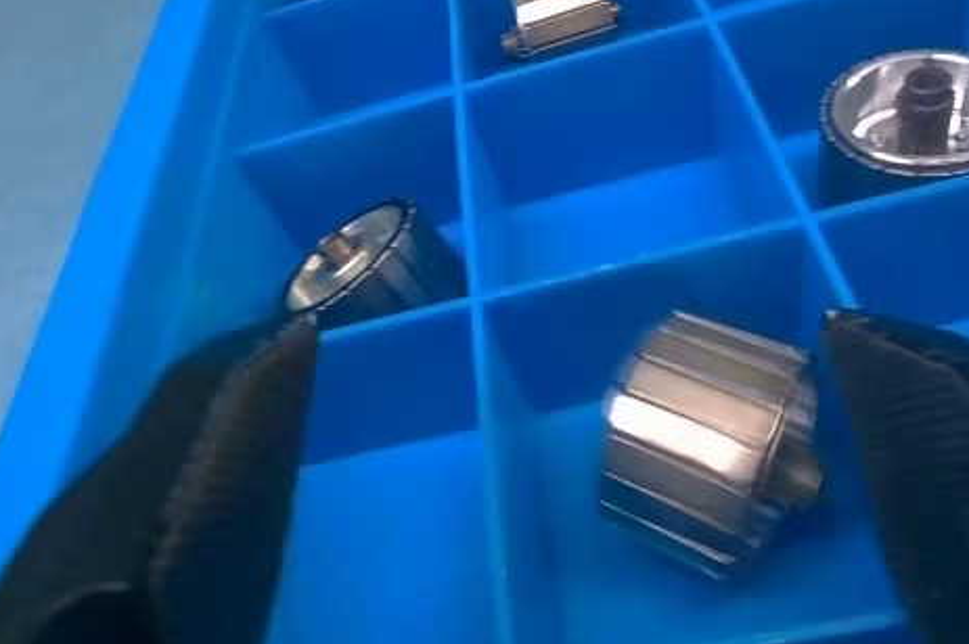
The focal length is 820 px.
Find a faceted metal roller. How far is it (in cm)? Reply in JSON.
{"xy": [708, 410], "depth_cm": 11.3}
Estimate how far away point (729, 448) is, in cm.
11.0
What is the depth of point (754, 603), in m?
0.120
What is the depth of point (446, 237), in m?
0.185
